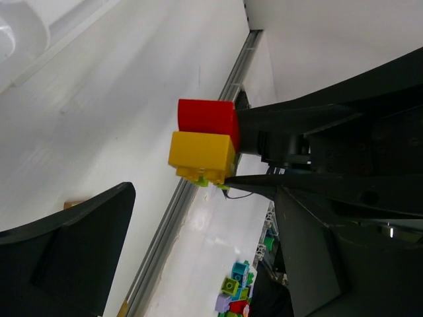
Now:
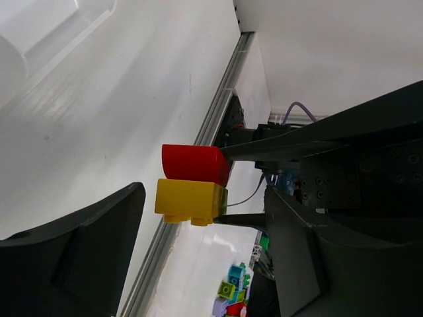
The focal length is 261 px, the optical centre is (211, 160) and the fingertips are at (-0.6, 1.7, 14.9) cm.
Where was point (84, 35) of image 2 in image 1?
[101, 11]
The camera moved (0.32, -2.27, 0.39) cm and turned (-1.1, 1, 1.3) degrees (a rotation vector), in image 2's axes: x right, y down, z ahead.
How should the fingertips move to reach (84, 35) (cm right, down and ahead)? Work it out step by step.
In image 1: (101, 11)
Lens distortion: small
Corrected for the turn = (101, 11) rotated by (1.1, -1, -1.3) degrees = (91, 6)
Shift in y = 6 − 35 = -29 px
Pixels from centre = 6 − 160 = -154 px
Depth = (focal length × move down − pixels from centre × move ahead) ÷ shift = (261 × (-2.27) − (-154) × 0.39) ÷ (-29) = (-592.47 − (-60.06)) ÷ (-29) = -532.41 ÷ (-29) = 18.4 cm
Right of the camera ≈ -9.1 cm
Down from the camera ≈ -8.9 cm
From the fingertips = (right, down, depth) − fingertips = (-9.1, -8.9, 18.4) − (-0.6, 1.7, 14.9) = (-8.5, -10.6, 3.5) cm
Between the fingers? no
